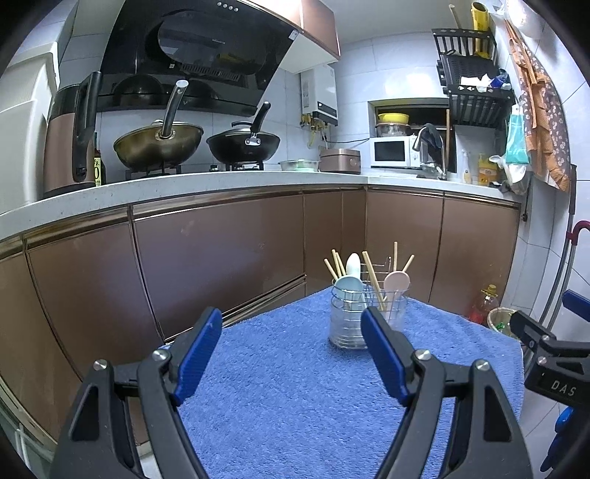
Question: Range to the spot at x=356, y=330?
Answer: About 37.6 cm.

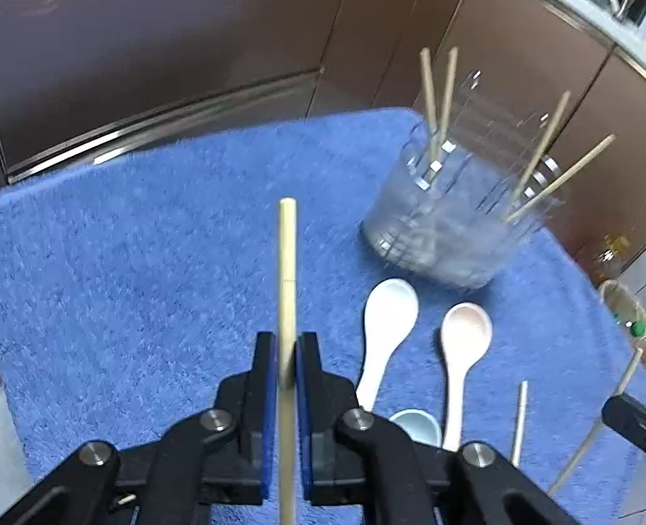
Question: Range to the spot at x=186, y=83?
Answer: About 45.1 cm.

